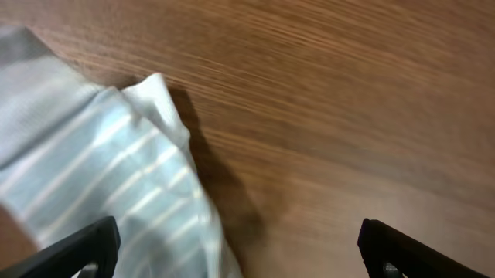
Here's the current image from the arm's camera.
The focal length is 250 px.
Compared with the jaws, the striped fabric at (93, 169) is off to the left.
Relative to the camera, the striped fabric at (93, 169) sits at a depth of 10.8 cm.
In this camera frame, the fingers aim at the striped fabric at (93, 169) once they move up.
